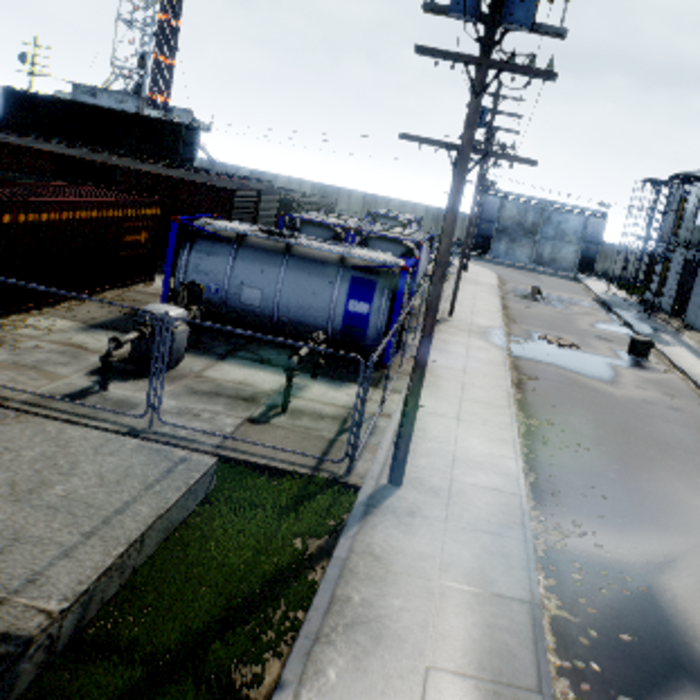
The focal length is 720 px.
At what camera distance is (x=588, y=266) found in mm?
64717

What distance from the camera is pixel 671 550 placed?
41.8 ft

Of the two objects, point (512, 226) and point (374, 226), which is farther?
point (512, 226)

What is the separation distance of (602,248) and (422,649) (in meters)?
61.6

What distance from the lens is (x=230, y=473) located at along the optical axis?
12.7m

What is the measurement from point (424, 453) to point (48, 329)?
10.1m

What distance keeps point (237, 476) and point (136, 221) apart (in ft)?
46.4

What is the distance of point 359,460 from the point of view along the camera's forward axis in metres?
13.9

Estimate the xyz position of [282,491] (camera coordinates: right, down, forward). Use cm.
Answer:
(-106, 233, 1229)

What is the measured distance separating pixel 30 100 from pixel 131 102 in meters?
26.8

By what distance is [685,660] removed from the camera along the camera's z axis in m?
9.56

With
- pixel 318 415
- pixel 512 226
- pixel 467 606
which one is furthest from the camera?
pixel 512 226

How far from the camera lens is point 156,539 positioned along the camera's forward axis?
32.4 ft

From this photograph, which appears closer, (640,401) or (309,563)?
(309,563)

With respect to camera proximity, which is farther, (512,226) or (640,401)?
(512,226)

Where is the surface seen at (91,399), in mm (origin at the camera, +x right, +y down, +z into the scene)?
(-4946, 923, 14701)

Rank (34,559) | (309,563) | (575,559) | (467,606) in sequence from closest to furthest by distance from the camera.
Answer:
(34,559), (467,606), (309,563), (575,559)

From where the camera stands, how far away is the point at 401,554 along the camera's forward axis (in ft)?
35.3

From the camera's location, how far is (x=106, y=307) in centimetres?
2192

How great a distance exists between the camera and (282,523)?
11.0 metres

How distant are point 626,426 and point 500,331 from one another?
1013cm

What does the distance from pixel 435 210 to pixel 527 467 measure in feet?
175

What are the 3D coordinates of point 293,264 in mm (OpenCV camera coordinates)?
(-1517, -2481, 20750)
